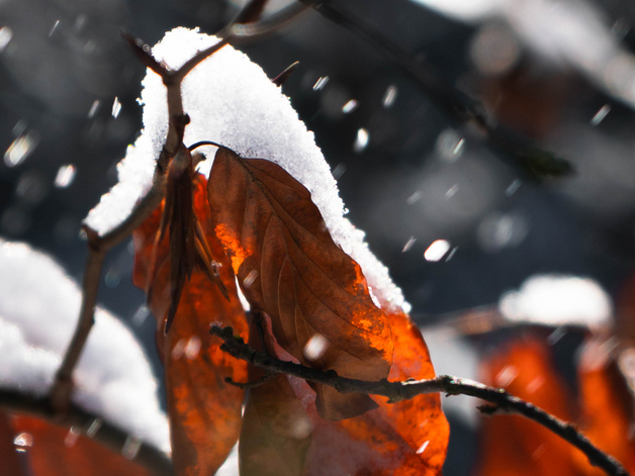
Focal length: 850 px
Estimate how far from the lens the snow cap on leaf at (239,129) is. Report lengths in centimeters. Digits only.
13.3

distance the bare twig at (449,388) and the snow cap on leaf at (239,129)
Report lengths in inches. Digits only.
2.0

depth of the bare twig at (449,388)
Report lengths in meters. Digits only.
0.120

